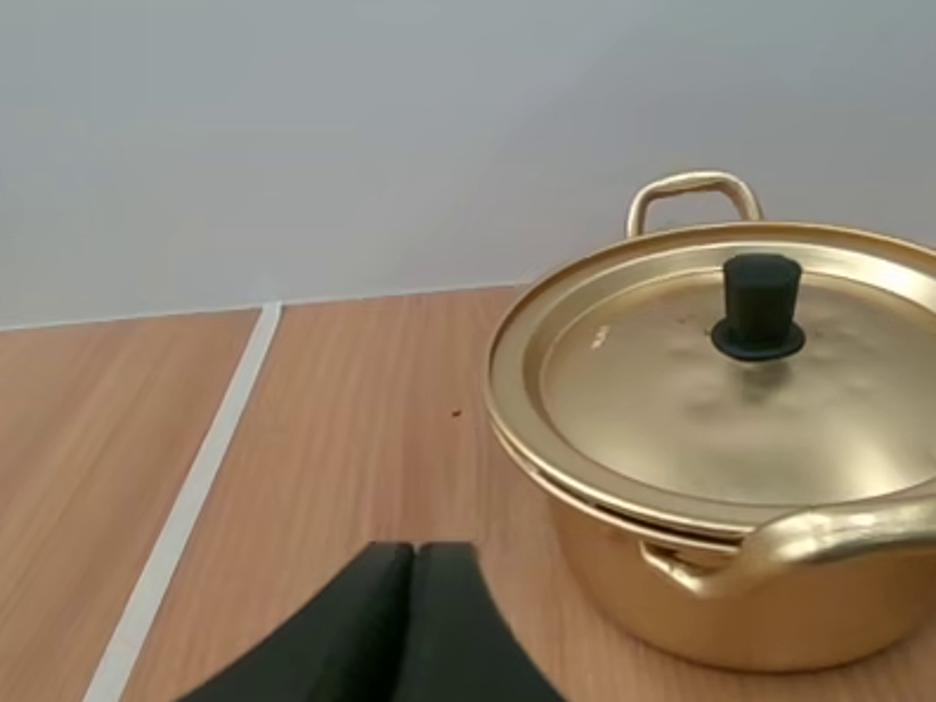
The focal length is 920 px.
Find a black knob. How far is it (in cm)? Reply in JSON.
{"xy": [762, 282], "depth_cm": 26.3}
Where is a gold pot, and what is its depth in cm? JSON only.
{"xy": [774, 419], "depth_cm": 25.1}
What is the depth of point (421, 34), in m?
0.428
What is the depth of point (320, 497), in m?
0.358
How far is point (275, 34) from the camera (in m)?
0.427
